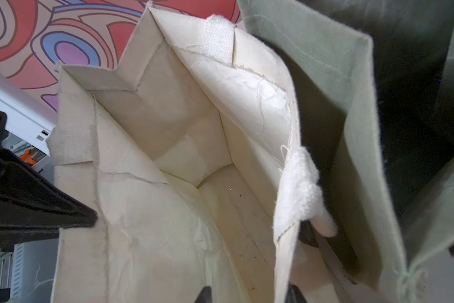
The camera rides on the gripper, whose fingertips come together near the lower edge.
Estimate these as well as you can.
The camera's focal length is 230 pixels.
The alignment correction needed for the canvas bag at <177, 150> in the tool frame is 0.11 m to the left and 0.04 m down.
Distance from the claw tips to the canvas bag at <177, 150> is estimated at 0.27 m.
